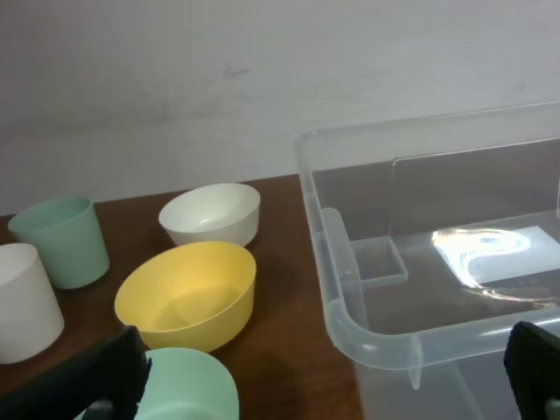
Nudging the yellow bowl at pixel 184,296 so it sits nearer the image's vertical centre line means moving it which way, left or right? right
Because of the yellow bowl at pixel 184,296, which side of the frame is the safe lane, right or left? right
